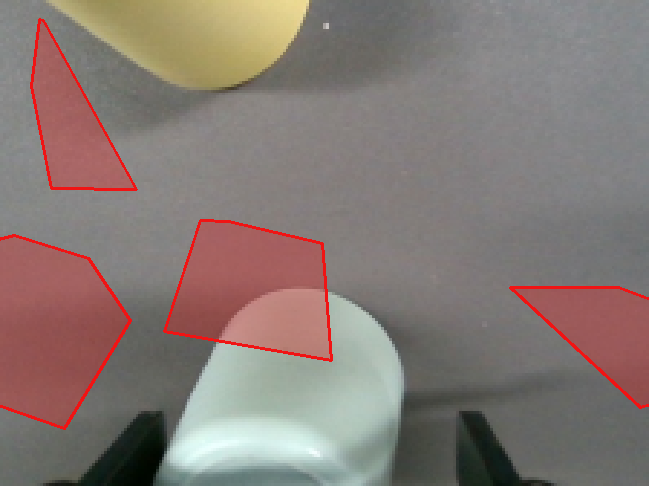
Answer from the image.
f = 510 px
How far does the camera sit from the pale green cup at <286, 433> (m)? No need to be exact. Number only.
0.11
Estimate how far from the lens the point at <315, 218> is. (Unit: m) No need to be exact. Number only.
0.19
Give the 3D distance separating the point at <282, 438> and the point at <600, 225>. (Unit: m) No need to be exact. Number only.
0.14
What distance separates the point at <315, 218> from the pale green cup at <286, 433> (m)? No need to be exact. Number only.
0.09
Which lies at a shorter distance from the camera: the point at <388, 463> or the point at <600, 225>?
point at <388, 463>
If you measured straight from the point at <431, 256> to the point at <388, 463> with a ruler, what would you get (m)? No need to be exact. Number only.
0.08
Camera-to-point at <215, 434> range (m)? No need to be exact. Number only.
0.11
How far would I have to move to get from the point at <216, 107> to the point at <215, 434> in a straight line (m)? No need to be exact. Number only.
0.12
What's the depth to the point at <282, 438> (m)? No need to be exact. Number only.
0.11
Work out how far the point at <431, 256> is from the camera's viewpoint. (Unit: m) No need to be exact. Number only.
0.18
